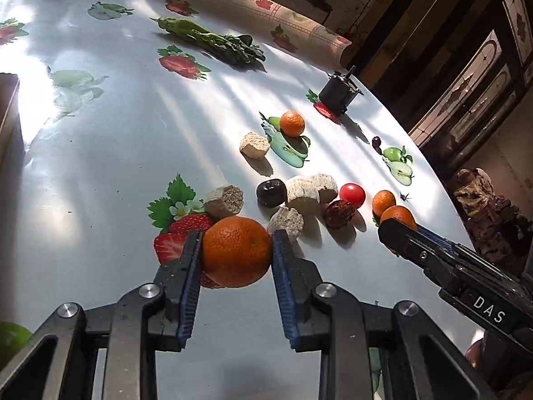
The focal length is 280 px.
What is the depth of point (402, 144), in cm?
48.3
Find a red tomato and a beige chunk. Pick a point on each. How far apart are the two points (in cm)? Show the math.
Red tomato: at (352, 193), depth ≈ 28.9 cm
Beige chunk: at (225, 202), depth ≈ 20.3 cm
Gap in the image plane ≈ 13.7 cm
Depth gap = 28.9 − 20.3 = 8.6 cm
Distance = √(gap in the image plane² + depth gap²) = √(13.7² + 8.6²) = 16.2 cm
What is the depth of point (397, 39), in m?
1.147
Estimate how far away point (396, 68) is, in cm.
121.5
